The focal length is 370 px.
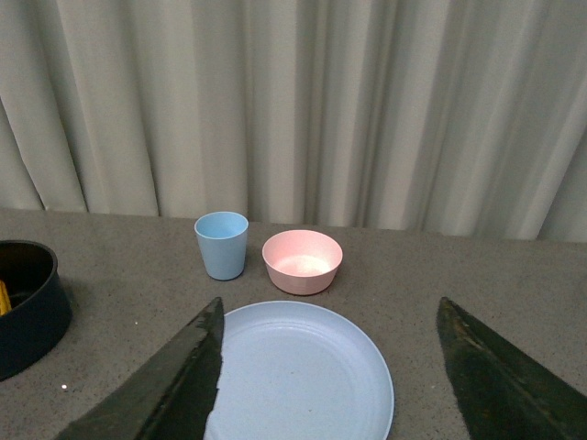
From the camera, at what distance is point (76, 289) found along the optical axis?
52.2 centimetres

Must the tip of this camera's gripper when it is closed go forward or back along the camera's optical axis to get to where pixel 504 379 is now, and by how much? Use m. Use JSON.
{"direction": "back", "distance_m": 0.028}

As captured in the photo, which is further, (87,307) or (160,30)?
(160,30)

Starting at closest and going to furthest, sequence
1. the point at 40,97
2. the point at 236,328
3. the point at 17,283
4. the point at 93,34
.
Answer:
the point at 236,328, the point at 17,283, the point at 93,34, the point at 40,97

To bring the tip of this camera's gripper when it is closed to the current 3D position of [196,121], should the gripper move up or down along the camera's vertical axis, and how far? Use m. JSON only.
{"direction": "up", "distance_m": 0.195}

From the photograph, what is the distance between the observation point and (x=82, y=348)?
43.2cm

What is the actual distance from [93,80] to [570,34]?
72.9 cm

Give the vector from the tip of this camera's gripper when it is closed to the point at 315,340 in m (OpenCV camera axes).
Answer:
(0.019, 0.117, 0.338)

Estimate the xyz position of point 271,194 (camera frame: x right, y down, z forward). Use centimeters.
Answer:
(-4.2, -5.7, 69.4)

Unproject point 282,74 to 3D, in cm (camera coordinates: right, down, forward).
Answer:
(-1.7, -23.8, 57.8)

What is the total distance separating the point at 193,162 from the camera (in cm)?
65.1

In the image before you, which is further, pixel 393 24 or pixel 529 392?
pixel 393 24

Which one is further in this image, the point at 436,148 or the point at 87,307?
the point at 436,148

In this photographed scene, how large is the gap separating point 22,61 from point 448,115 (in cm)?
69.4

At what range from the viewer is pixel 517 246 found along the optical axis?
0.66 metres

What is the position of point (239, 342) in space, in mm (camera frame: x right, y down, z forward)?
(-64, 139, 432)

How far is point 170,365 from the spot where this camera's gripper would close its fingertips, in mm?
43

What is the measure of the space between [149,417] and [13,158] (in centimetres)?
78.0

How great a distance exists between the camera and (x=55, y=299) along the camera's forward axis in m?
0.42

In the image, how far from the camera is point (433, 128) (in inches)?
24.55

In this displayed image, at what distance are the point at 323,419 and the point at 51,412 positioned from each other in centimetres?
27.2

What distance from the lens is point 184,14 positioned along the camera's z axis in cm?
52.4

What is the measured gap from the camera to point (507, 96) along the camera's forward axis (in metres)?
0.57

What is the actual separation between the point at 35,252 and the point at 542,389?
542mm

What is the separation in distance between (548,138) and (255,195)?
20.47 inches

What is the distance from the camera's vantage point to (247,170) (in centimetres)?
68.2

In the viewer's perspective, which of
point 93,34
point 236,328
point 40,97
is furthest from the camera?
point 40,97
